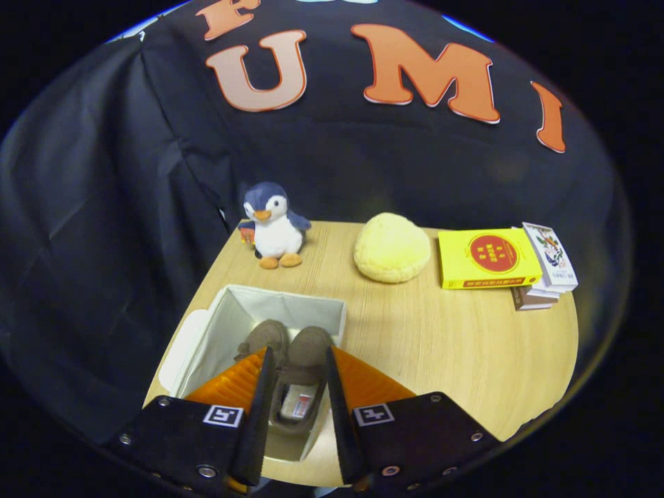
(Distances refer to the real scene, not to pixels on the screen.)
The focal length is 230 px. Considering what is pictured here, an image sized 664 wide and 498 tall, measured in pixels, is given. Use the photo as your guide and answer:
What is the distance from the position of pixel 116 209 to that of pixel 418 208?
0.97 m

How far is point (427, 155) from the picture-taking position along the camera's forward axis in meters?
0.52

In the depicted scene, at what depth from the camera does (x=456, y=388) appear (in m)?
0.30

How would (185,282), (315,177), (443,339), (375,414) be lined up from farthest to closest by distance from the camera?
1. (185,282)
2. (315,177)
3. (443,339)
4. (375,414)

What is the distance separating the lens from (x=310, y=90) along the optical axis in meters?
0.45

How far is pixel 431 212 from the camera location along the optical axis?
63.9 centimetres

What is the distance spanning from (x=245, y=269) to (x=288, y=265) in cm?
12.3

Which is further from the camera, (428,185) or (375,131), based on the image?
(428,185)

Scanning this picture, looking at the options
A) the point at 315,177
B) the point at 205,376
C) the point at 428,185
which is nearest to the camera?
the point at 205,376

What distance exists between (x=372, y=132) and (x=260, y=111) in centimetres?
32.8

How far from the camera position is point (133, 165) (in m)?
0.51

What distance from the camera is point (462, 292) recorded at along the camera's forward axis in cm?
46.3

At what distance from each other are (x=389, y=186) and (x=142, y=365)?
1.09 metres

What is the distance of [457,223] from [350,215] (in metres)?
0.35

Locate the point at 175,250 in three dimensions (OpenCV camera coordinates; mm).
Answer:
(-615, -2, 746)

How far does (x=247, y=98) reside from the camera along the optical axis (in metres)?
0.49

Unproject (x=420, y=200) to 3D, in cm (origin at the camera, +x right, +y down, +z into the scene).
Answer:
(26.5, -16.4, 62.2)

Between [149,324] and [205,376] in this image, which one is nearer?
[205,376]

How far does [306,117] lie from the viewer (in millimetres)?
520

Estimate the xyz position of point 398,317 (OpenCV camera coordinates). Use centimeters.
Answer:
(14.0, 15.9, 43.9)

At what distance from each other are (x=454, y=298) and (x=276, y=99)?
0.73m

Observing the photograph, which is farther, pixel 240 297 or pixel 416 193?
pixel 416 193

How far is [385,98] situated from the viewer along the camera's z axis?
0.42 m
